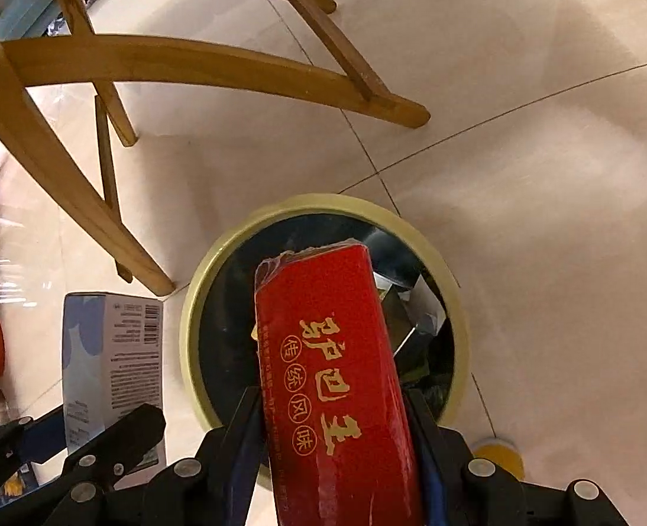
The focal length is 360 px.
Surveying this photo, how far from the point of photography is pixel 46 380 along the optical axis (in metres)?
0.810

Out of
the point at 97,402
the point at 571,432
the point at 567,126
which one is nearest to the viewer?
the point at 97,402

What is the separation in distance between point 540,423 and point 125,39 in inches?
24.77

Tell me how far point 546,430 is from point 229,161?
678 mm

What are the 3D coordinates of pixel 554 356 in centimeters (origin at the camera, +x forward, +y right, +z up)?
(40.9, 31.4, -11.7)

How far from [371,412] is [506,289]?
0.432 meters

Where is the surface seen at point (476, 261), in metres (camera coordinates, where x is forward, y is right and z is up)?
(0.466, 0.208, 0.007)

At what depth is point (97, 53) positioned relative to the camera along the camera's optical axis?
0.666 feet

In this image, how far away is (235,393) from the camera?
1.108 ft

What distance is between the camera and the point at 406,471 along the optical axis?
0.077 metres

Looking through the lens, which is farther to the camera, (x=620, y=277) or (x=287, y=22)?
(x=287, y=22)

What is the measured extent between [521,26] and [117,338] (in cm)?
72.5

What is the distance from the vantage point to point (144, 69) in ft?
0.801

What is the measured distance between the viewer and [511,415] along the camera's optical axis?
419 mm

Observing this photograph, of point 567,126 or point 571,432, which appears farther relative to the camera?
point 567,126

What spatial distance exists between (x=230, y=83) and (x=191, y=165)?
40.2 centimetres

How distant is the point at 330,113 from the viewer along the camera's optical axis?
578 millimetres

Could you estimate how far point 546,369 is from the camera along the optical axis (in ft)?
1.348

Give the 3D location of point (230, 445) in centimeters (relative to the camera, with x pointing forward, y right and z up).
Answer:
(8.1, -2.4, -4.5)

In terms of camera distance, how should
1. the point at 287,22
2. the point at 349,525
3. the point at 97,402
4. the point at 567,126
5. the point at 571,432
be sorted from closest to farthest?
the point at 349,525 < the point at 97,402 < the point at 571,432 < the point at 567,126 < the point at 287,22

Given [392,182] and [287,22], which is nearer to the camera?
[392,182]

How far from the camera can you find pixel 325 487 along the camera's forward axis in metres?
0.078

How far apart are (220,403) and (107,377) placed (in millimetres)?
206
